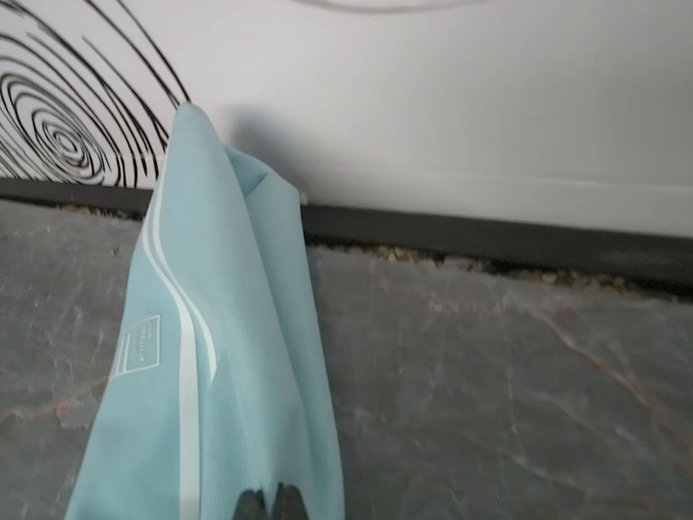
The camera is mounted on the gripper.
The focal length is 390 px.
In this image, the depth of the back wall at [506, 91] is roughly 6.7 inches.
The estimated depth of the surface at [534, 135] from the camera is 7.1 inches.
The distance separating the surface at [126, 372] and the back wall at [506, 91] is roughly 7.4 inches.
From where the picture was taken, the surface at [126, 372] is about 6.1 inches away.
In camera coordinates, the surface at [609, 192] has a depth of 7.4 inches.
